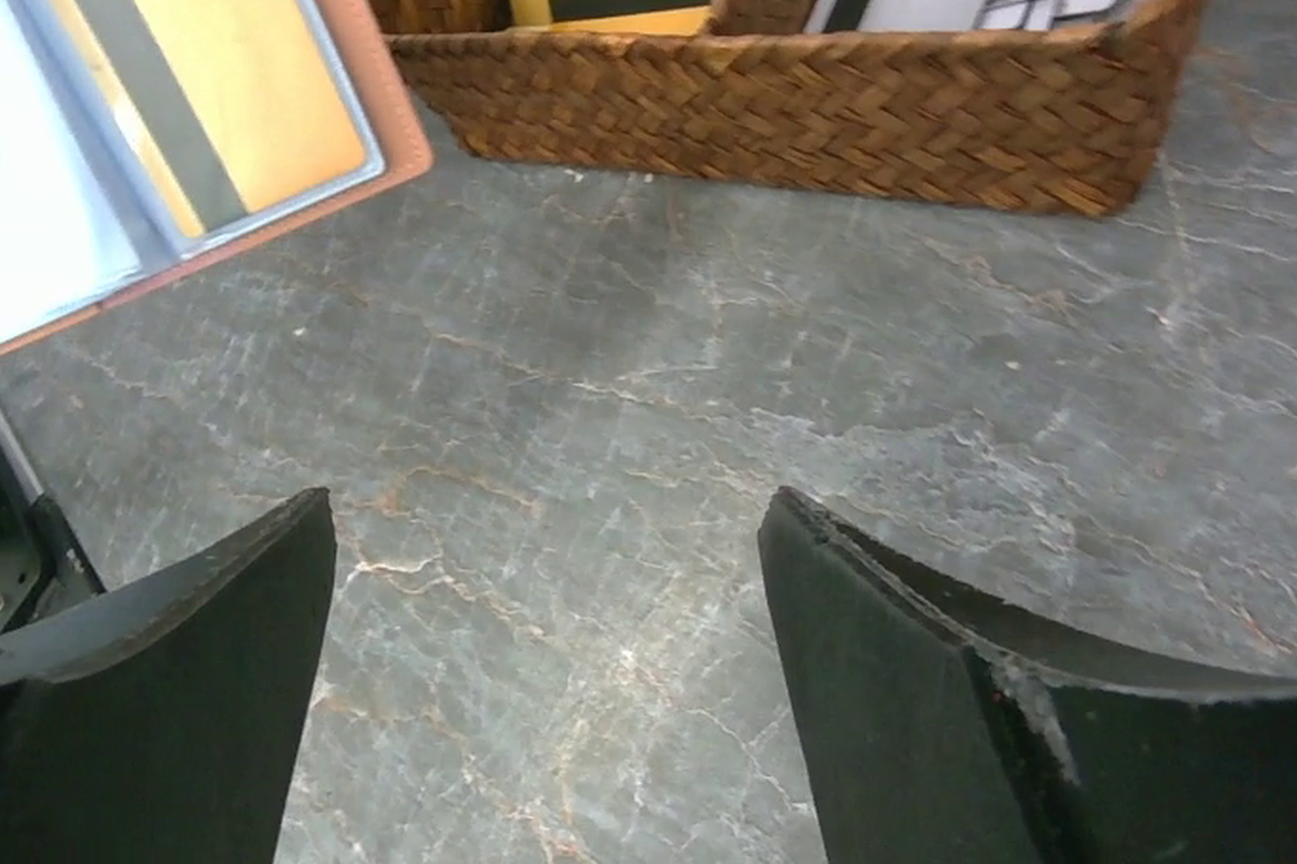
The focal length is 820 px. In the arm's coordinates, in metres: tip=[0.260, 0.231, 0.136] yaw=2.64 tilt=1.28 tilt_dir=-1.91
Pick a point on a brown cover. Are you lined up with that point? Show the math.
Brown cover: at (350, 18)
Spot straight below the gripper: (738, 589)
Offset right in the picture ~ -0.054 m
Offset up in the picture ~ 0.131 m
Picture right, in the arm's axes = (cos(yaw), sin(yaw)) = (cos(2.64), sin(2.64)) = (-0.877, 0.481)
Picture up, in the arm's axes = (-sin(yaw), cos(yaw)) = (-0.481, -0.877)
Move = offset right * picture right + offset up * picture up = -0.054 * (-0.877, 0.481) + 0.131 * (-0.481, -0.877) = (-0.016, -0.141) m
New position = tip + move = (0.260, 0.231) + (-0.016, -0.141) = (0.244, 0.090) m
Length of the move = sqrt((-0.016)**2 + (-0.141)**2) = 0.142 m
Lined up (within 0.02 m)? 0.142 >= 0.02, so no
